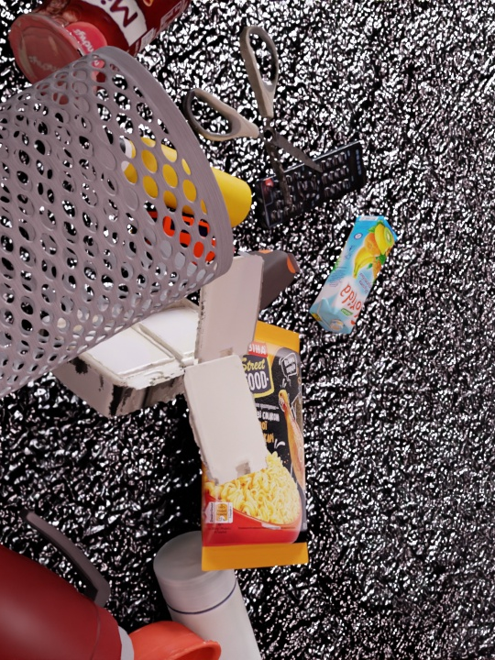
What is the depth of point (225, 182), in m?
0.649
